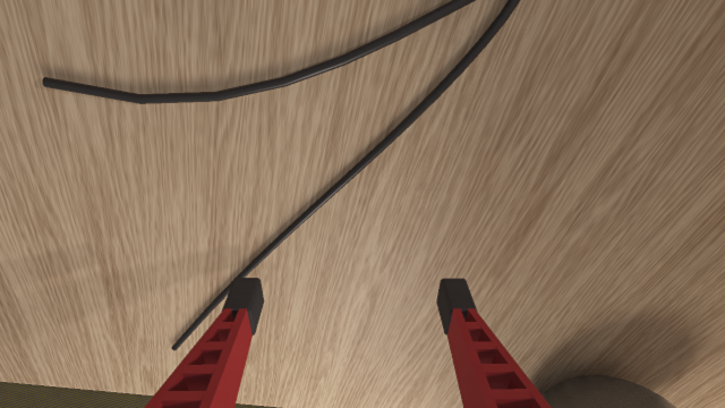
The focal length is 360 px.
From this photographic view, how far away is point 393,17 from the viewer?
0.140 meters

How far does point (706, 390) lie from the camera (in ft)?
1.014

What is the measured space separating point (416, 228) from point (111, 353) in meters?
0.237

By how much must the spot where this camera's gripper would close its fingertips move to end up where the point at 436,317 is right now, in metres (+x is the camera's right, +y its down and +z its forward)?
(0.055, 0.044, 0.106)

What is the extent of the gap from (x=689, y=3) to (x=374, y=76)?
126mm

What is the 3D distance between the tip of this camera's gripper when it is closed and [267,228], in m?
0.079

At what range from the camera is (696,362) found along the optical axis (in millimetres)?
284

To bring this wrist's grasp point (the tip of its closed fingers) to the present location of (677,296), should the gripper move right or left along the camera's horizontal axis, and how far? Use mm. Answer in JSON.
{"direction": "right", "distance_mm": 214}

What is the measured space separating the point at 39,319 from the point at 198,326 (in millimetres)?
101

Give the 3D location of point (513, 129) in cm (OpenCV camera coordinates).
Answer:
(7.1, -3.5, 16.8)

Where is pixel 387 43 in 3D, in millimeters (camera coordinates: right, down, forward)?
(10, -63, 142)

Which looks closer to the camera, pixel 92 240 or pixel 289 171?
pixel 289 171

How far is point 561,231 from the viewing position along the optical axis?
204mm

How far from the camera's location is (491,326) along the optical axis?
25.2 cm

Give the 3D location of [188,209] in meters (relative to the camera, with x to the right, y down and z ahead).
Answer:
(-0.092, 0.003, 0.189)

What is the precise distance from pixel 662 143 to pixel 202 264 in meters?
0.251

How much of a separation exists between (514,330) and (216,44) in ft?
0.828

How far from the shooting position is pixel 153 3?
5.33 inches

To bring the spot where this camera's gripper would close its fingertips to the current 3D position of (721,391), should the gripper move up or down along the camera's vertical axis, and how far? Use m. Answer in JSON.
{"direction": "down", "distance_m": 0.129}

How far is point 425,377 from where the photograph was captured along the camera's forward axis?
0.941 feet

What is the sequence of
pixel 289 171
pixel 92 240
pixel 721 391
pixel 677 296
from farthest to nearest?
pixel 721 391 → pixel 677 296 → pixel 92 240 → pixel 289 171

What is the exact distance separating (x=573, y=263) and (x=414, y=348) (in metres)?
0.123

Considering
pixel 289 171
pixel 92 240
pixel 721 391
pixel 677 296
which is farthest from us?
pixel 721 391

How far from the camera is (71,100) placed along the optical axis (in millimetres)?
155

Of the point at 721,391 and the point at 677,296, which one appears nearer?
the point at 677,296

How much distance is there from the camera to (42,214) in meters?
0.188
